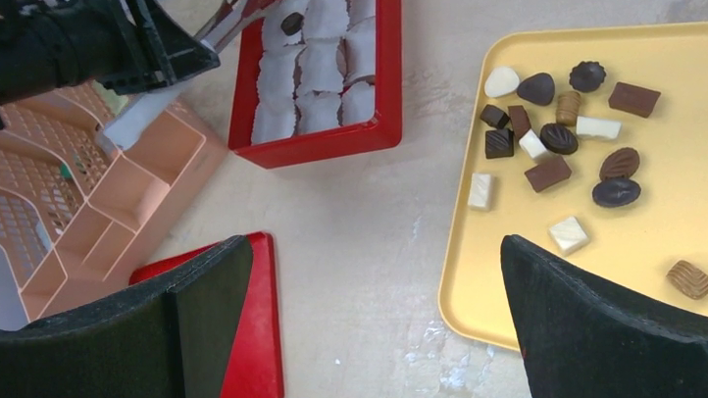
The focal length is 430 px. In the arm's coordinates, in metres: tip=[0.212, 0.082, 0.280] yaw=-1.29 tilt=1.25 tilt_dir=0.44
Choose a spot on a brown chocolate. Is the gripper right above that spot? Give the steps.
Brown chocolate: pixel (687, 278)
Going straight down, the gripper lands at: (508, 300)
Error right in the image ~ 0.136 m
Error up in the image ~ 0.009 m
Image right, in the arm's axes = (cos(yaw), sin(yaw)) = (cos(-1.29), sin(-1.29)) = (0.277, -0.961)
Image up, in the arm's axes = (-sin(yaw), cos(yaw)) = (0.961, 0.277)
Move = error right * image right + error up * image up = 0.136 * (0.277, -0.961) + 0.009 * (0.961, 0.277) = (0.046, -0.128) m
Target = tip + move = (0.212, 0.082) + (0.046, -0.128) = (0.258, -0.046) m
Length of the move = sqrt(0.046**2 + (-0.128)**2) = 0.136 m
Lined up (within 0.02 m)? 0.136 >= 0.02, so no
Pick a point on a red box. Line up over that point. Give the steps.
Red box: pixel (376, 134)
Going straight down, the gripper lands at: (508, 300)
Error right in the image ~ -0.112 m
Error up in the image ~ 0.171 m
Image right, in the arm's axes = (cos(yaw), sin(yaw)) = (cos(-1.29), sin(-1.29)) = (0.277, -0.961)
Image up, in the arm's axes = (-sin(yaw), cos(yaw)) = (0.961, 0.277)
Move = error right * image right + error up * image up = -0.112 * (0.277, -0.961) + 0.171 * (0.961, 0.277) = (0.133, 0.155) m
Target = tip + move = (0.212, 0.082) + (0.133, 0.155) = (0.345, 0.237) m
Length of the move = sqrt(0.133**2 + 0.155**2) = 0.204 m
Already lined up (within 0.02 m)? 0.204 >= 0.02, so no
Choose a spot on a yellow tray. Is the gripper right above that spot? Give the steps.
Yellow tray: pixel (684, 60)
Going straight down, the gripper lands at: (508, 300)
Error right in the image ~ 0.172 m
Error up in the image ~ 0.199 m
Image right, in the arm's axes = (cos(yaw), sin(yaw)) = (cos(-1.29), sin(-1.29)) = (0.277, -0.961)
Image up, in the arm's axes = (-sin(yaw), cos(yaw)) = (0.961, 0.277)
Move = error right * image right + error up * image up = 0.172 * (0.277, -0.961) + 0.199 * (0.961, 0.277) = (0.239, -0.110) m
Target = tip + move = (0.212, 0.082) + (0.239, -0.110) = (0.451, -0.028) m
Length of the move = sqrt(0.239**2 + (-0.110)**2) = 0.263 m
Lined up (within 0.02 m)? 0.263 >= 0.02, so no
